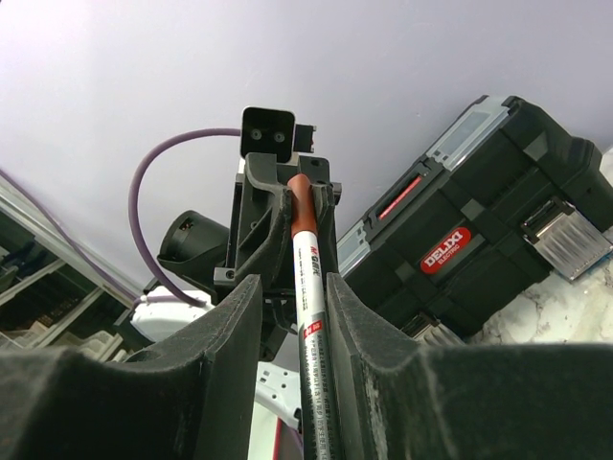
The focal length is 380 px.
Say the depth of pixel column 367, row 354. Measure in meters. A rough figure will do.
0.07 m
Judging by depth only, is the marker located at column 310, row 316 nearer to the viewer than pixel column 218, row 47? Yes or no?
yes
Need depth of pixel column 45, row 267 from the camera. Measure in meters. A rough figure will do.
2.42 m
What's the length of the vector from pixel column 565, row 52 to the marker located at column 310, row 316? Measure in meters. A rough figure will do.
0.69 m
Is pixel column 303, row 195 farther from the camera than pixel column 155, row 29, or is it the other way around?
pixel column 155, row 29
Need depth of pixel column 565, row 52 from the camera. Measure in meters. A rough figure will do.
0.59 m
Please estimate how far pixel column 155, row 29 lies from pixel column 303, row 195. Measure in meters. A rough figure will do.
0.61 m
